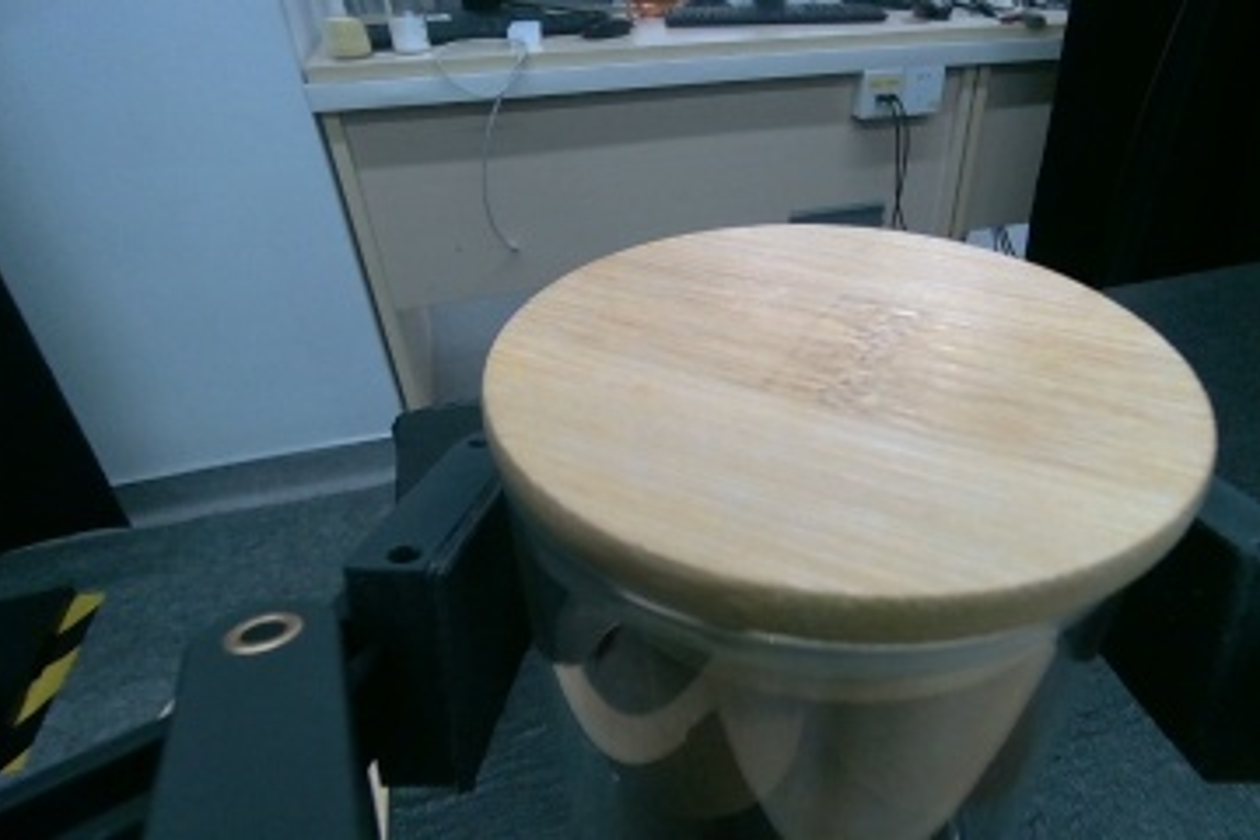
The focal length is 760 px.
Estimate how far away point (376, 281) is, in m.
1.339
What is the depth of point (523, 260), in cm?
140.5
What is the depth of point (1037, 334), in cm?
8.2
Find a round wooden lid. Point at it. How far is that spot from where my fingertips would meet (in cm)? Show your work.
Where the fingertips would meet: pixel (782, 470), depth ≈ 11.4 cm
Round wooden lid: pixel (855, 435), depth ≈ 6.7 cm
Ahead = object depth - fingertip depth = 6.7 - 11.4 = -4.7 cm
Right of the fingertips ≈ 0.3 cm
Down from the fingertips ≈ -0.6 cm
Straight-line distance = sqrt(ahead^2 + right^2 + down^2) = sqrt((-4.7)^2 + 0.3^2 + (-0.6)^2) = 4.7 cm
